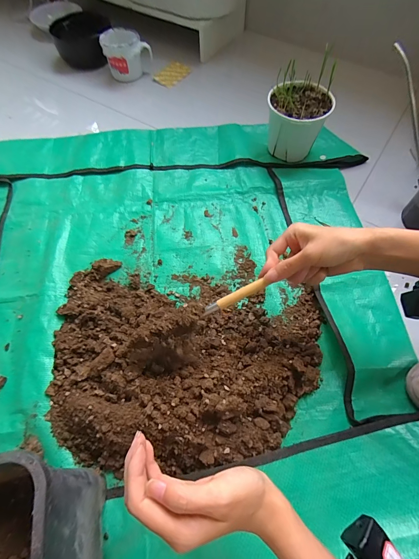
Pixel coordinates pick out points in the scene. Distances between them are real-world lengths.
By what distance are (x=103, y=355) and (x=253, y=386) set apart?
7.50 inches

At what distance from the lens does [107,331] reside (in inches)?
16.01

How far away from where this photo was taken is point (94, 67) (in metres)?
0.748

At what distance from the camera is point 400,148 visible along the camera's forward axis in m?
0.606

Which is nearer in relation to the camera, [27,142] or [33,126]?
[27,142]

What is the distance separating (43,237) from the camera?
0.499 meters

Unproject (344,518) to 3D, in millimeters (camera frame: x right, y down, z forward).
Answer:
(147, 261, 320)

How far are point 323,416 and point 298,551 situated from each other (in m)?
0.182

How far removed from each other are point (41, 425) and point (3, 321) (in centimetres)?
17.0

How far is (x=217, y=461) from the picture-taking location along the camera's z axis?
337mm

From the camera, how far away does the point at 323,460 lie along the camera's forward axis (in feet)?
1.150

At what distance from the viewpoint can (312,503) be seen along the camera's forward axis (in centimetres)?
32.8

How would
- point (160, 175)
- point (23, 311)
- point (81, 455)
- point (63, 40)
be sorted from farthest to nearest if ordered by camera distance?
1. point (63, 40)
2. point (160, 175)
3. point (23, 311)
4. point (81, 455)

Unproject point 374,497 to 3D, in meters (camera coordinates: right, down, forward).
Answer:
(0.183, 0.241, 0.325)

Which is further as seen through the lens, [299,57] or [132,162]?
[299,57]

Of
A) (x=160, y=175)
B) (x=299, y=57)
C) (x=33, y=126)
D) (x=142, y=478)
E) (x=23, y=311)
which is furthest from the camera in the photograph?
(x=33, y=126)

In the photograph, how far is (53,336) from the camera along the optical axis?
0.424m

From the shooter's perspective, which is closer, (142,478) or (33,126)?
(142,478)

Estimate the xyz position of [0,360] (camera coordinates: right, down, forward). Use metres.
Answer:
(-0.295, 0.115, 0.415)

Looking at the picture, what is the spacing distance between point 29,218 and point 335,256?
1.661ft

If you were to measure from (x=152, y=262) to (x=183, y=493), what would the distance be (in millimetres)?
339

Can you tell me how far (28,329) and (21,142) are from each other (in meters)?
0.423

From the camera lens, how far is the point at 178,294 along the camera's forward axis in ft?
1.505
